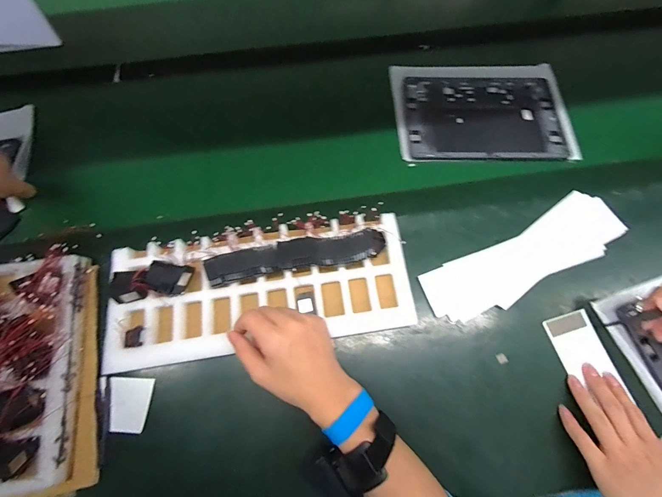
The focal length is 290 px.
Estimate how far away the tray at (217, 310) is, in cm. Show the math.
Endpoints: (106, 312), (406, 265)
Actual span ≈ 38.5 cm
Span in the image = √((406 - 106)² + (312 - 265)²) = 304 px
Distance = focal length · actual span / span in the image = 290 · 38.5 / 304 = 36.7 cm
